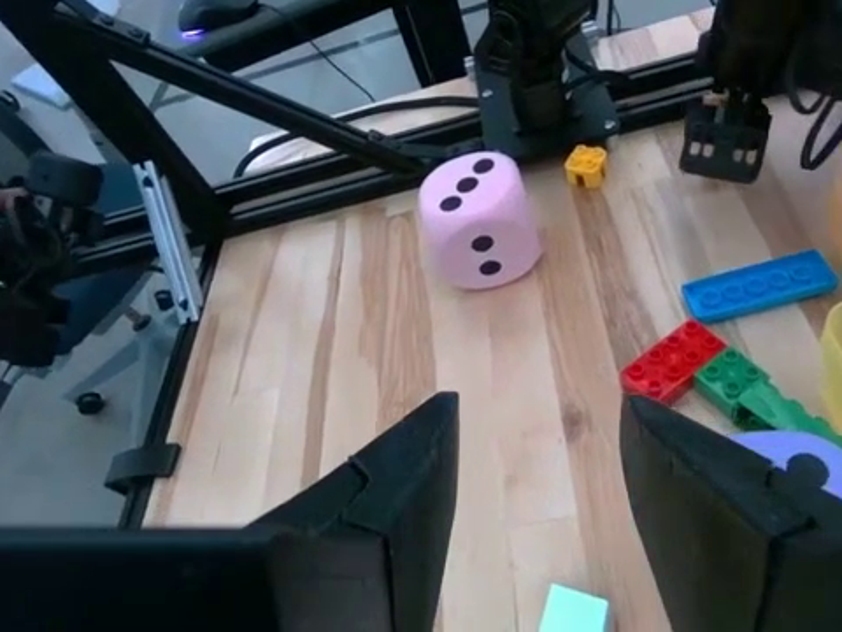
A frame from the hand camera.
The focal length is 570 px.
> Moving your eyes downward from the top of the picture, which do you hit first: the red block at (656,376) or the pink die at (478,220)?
the pink die
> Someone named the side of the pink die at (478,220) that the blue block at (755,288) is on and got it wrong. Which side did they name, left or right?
left
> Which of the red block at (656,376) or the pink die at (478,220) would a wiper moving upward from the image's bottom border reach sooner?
the red block
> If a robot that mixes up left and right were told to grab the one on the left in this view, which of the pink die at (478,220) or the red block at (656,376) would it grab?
the red block
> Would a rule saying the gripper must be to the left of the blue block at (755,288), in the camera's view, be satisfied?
yes
